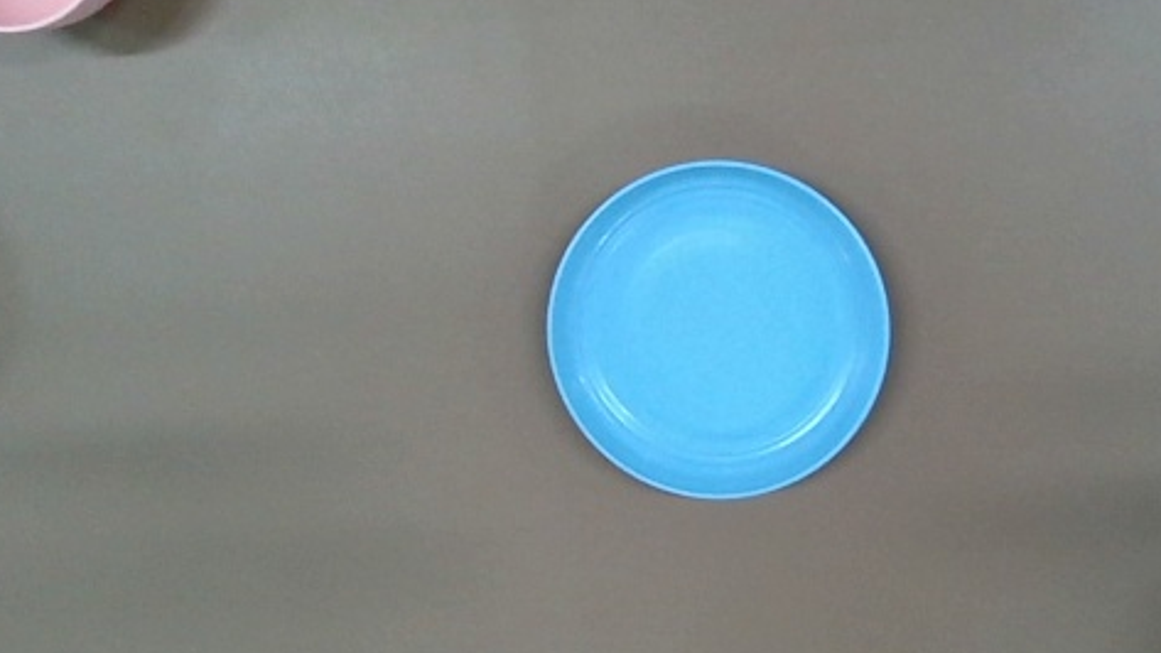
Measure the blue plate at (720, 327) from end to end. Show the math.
True size ~ 20.3 cm
Edges: (548, 328), (889, 328)
Size in pixels = 889 - 548 = 341 px
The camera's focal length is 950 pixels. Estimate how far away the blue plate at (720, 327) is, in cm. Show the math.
Depth = focal length * true size / size in pixels = 950 * 20.3 / 341 = 56.6 cm
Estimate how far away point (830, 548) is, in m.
0.604
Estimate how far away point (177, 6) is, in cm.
56.0
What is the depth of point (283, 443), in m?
0.608
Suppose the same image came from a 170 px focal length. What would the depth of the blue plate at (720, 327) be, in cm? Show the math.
Depth = focal length * true size / size in pixels = 170 * 20.3 / 341 = 10.1 cm
